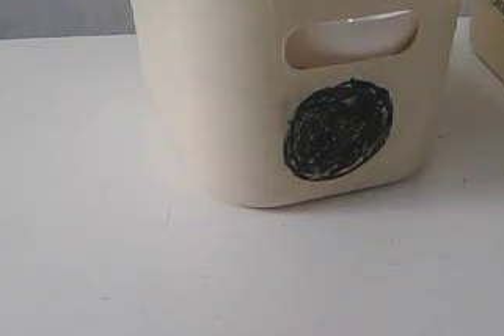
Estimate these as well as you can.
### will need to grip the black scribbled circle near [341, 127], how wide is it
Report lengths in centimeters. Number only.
6.6

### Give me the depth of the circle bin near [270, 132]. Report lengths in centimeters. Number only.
42.8

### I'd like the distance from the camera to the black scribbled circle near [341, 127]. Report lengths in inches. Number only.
17.3

